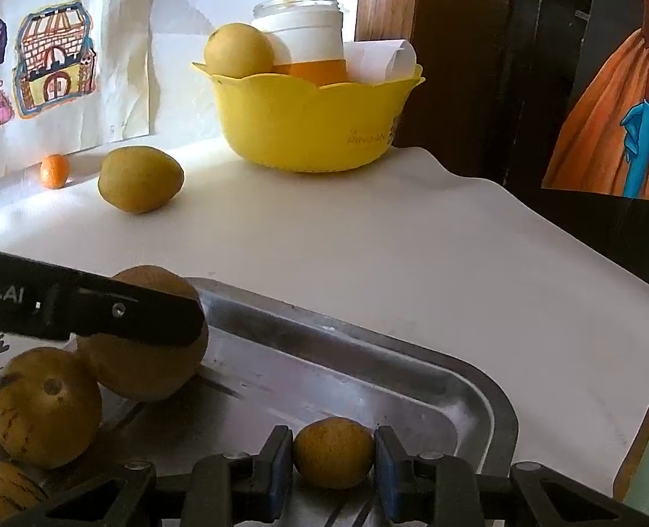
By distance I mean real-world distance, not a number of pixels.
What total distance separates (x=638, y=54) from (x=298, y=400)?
82.3cm

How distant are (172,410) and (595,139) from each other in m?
0.785

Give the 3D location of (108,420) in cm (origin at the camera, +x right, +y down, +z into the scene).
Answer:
(-9.5, 6.5, 16.9)

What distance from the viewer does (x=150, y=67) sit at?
1.326 ft

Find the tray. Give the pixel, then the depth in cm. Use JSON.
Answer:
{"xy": [388, 361], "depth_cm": 19.2}

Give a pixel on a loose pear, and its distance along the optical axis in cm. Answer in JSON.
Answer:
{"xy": [141, 179], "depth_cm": 31.3}

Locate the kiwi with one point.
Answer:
(143,353)

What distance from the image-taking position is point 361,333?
0.668 feet

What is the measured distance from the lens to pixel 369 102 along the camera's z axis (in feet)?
1.129

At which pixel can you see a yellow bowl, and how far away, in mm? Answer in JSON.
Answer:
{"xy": [316, 117], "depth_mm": 345}

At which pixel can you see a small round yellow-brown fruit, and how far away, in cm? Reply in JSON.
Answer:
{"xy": [334, 452], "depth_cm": 12.1}

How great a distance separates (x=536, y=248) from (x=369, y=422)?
22.7cm

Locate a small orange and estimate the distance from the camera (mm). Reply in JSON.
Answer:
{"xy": [55, 170], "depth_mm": 358}

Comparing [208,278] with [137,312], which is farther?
[208,278]

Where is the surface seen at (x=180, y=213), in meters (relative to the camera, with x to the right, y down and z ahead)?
(-0.112, -0.041, 0.334)

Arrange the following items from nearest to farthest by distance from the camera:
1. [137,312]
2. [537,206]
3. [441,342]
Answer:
1. [137,312]
2. [441,342]
3. [537,206]

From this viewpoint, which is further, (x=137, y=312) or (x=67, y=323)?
(x=137, y=312)

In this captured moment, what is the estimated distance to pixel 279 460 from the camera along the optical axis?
0.349ft

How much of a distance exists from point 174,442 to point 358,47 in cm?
37.4

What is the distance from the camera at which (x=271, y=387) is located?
0.190m

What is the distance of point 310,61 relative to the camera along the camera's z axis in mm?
356

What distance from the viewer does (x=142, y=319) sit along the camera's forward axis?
13.0cm

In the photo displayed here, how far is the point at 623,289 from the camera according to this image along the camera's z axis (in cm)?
29.0
